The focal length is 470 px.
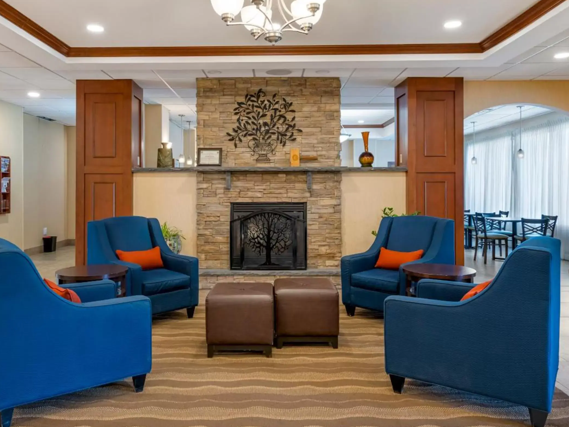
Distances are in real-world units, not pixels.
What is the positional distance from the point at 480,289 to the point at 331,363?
1.20 metres

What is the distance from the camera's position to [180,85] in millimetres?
6385

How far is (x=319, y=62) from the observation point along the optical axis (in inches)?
207

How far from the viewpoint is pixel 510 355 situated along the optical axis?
96.8 inches

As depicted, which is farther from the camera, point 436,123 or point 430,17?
point 436,123

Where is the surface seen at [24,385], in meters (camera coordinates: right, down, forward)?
(-1.31, 0.86, 2.38)

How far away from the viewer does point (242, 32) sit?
14.9ft

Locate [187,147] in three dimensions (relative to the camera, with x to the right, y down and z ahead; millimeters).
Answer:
(-2580, -1761, 12324)

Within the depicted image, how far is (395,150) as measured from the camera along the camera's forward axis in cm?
652

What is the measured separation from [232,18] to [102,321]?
2063 mm

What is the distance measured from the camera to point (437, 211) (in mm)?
6272

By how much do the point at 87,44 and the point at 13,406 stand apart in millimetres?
3912

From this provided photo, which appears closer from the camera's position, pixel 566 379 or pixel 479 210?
pixel 566 379

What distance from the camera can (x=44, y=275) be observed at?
6.53 metres

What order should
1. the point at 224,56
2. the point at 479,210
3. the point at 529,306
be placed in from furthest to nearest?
the point at 479,210 → the point at 224,56 → the point at 529,306

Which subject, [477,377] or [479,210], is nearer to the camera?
[477,377]

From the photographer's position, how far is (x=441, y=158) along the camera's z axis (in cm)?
621

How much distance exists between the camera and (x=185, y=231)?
6304 millimetres

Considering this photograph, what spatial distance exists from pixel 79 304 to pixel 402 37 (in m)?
4.03

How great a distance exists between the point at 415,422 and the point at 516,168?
28.7ft

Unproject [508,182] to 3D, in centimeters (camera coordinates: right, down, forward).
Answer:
(483, -69, 1031)

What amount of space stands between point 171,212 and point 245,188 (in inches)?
41.4

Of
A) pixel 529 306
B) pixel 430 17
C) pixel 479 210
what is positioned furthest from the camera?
pixel 479 210
